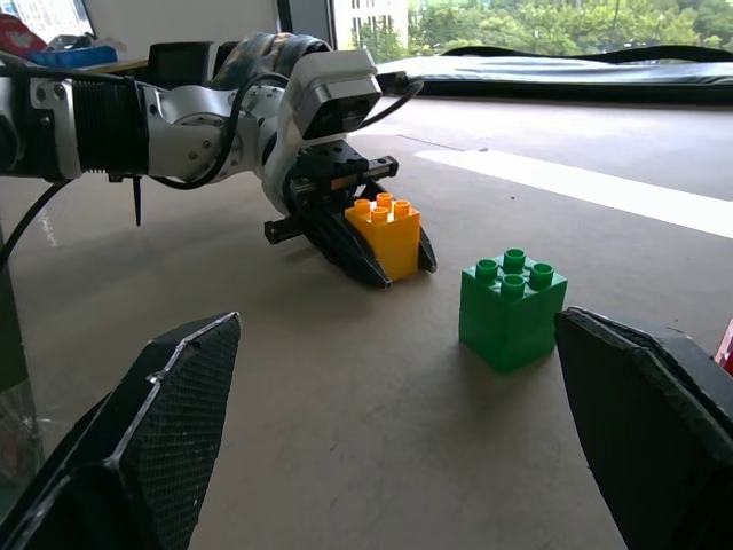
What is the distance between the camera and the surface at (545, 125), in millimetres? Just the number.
499
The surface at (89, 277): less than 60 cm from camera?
yes
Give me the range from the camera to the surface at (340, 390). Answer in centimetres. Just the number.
19.8
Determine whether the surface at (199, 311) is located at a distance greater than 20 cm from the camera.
yes
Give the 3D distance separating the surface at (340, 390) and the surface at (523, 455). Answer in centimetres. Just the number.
7.8
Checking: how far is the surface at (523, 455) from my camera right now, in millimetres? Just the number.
160
